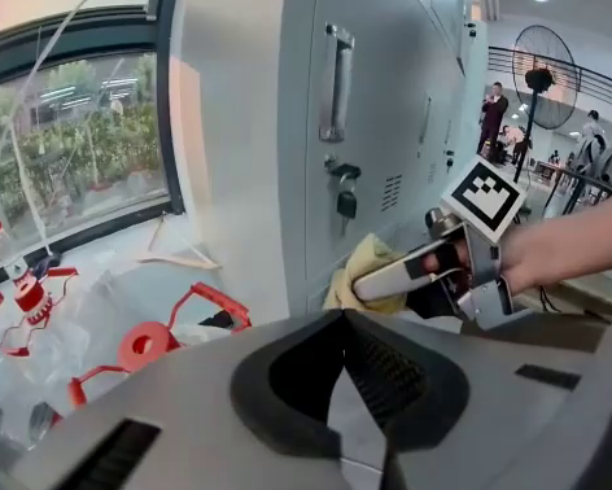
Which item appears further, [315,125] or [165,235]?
[165,235]

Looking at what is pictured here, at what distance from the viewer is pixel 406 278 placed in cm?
17.0

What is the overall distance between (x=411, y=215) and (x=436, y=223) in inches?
13.53

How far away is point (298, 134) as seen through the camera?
14.9 centimetres

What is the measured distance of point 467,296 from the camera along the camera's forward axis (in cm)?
15.3

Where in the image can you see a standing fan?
(542, 100)

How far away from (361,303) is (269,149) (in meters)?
0.175

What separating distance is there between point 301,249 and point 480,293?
0.619 feet

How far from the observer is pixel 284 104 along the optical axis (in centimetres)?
12.8

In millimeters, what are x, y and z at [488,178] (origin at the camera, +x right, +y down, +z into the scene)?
(170, -58, 129)

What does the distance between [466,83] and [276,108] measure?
0.937 m

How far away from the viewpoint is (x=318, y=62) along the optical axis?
124mm

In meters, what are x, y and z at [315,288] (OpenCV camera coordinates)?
(0.013, 0.060, 0.272)

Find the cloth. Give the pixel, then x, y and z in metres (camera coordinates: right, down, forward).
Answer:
[354,266], at (0.051, 0.023, 0.203)

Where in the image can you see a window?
[64, 147]

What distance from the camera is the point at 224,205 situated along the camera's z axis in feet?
0.957

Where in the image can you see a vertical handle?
(335, 87)

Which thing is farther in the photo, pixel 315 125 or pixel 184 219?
pixel 184 219

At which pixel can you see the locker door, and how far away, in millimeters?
(374, 121), 205 millimeters

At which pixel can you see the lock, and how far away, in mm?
(344, 201), 184 mm

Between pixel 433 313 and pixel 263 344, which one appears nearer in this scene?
pixel 263 344

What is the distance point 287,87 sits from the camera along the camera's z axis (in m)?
0.121

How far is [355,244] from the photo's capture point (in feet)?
0.992
